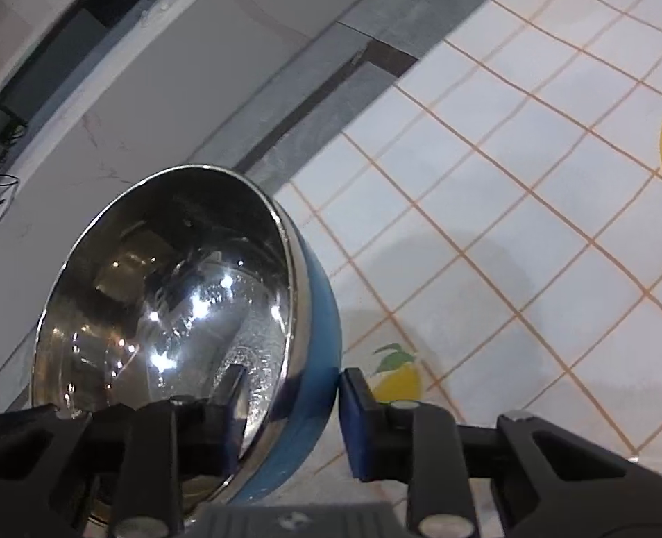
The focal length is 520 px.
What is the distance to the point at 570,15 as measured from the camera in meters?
0.29

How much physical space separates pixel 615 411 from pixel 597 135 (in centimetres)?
14.2

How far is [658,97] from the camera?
0.23 metres

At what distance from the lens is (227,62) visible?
1224mm

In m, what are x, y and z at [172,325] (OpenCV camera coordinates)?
(-0.057, 0.021, 0.183)

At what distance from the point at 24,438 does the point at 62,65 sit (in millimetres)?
1523

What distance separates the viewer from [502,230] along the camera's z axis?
0.25 m

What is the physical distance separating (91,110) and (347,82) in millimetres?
624

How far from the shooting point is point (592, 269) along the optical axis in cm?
21.5

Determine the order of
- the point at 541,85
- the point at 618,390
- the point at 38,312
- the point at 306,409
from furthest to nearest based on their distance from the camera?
the point at 38,312 → the point at 541,85 → the point at 618,390 → the point at 306,409

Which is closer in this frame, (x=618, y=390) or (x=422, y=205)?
(x=618, y=390)

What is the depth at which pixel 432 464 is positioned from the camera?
0.08 meters

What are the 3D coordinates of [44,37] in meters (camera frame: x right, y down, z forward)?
(-0.807, -0.658, 1.221)

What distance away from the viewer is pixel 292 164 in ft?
3.51

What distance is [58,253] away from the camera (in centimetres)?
132.1

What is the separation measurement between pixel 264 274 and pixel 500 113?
0.628 ft

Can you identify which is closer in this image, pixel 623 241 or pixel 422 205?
pixel 623 241

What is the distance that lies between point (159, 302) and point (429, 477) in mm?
137

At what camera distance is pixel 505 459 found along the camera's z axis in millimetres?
81

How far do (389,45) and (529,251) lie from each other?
3.240ft

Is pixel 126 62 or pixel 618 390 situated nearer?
pixel 618 390

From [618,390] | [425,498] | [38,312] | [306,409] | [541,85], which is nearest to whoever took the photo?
[425,498]

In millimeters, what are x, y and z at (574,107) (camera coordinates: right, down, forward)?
(136, -87, 257)
